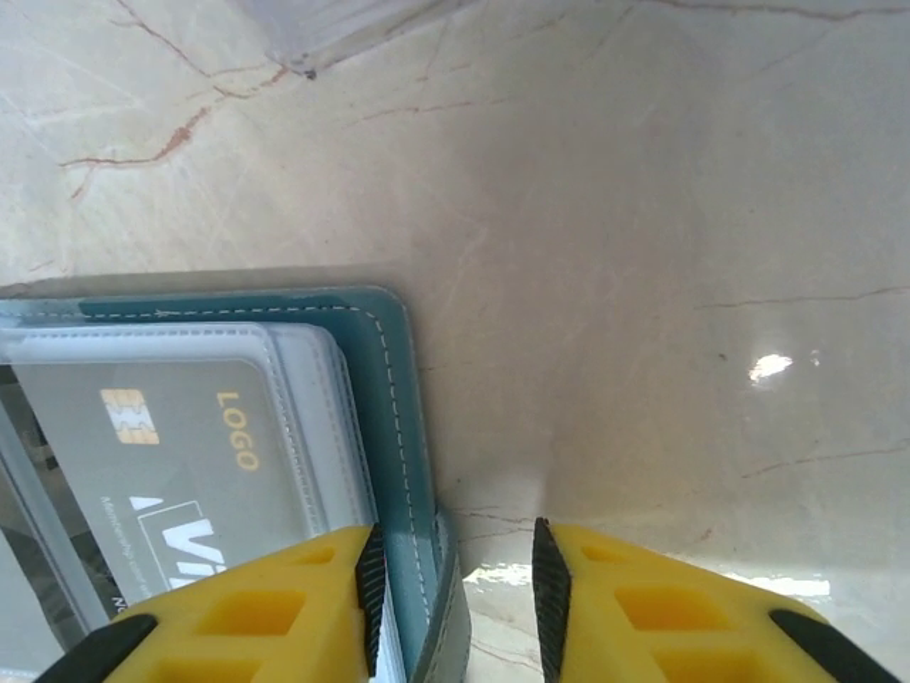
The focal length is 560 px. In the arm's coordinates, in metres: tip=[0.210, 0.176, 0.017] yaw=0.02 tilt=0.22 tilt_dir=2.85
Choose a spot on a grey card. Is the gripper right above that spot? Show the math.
Grey card: at (157, 456)
Spot straight below the gripper: (466, 521)
Offset right in the image ≈ -0.054 m
Offset up in the image ≈ 0.012 m
Image right, in the arm's axes = (cos(yaw), sin(yaw)) = (cos(0.02), sin(0.02)) = (1.000, 0.020)
Image up, in the arm's axes = (-sin(yaw), cos(yaw)) = (-0.020, 1.000)
Move = offset right × image right + offset up × image up = -0.054 × (1.000, 0.020) + 0.012 × (-0.020, 1.000) = (-0.054, 0.011) m
New position = tip + move = (0.210, 0.176) + (-0.054, 0.011) = (0.156, 0.187) m
Length of the move = √((-0.054)² + 0.011²) = 0.055 m
Lined up (within 0.02 m)? 0.055 ≥ 0.02, so no
